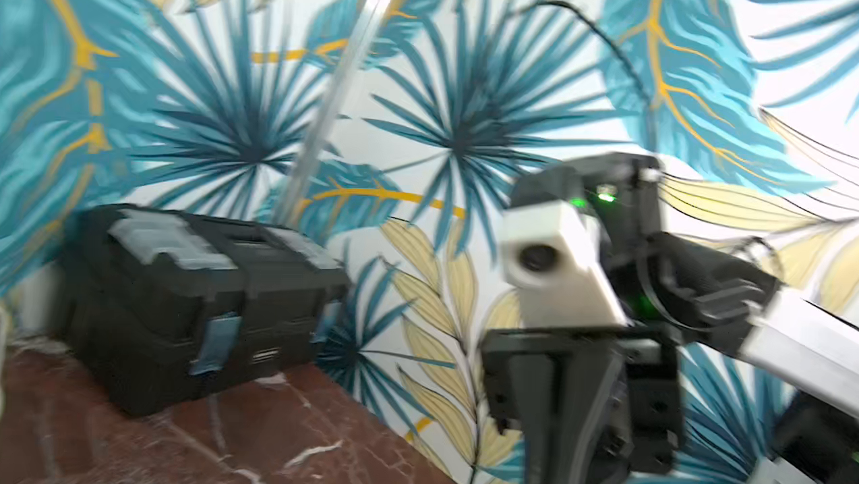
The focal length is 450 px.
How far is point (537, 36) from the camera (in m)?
0.758
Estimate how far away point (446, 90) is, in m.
0.820
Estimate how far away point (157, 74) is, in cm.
57.8
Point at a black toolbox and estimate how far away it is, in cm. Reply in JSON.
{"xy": [203, 302], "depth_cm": 51.0}
